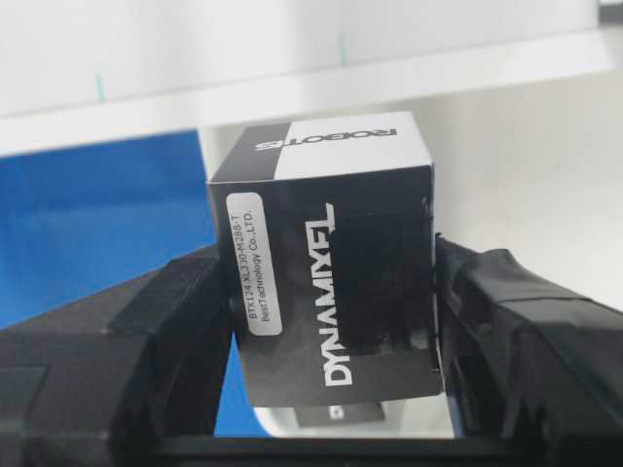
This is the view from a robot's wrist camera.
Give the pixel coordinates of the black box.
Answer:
column 325, row 283
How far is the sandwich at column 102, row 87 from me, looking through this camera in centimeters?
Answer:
not in the image
